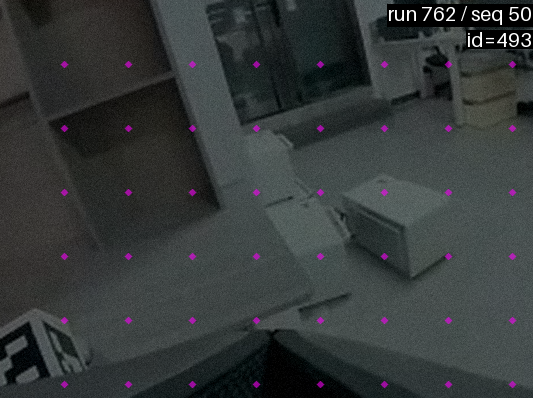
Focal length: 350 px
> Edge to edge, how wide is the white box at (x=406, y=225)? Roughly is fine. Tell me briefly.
Something like 35 centimeters.
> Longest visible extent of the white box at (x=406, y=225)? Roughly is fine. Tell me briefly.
close to 49 centimeters
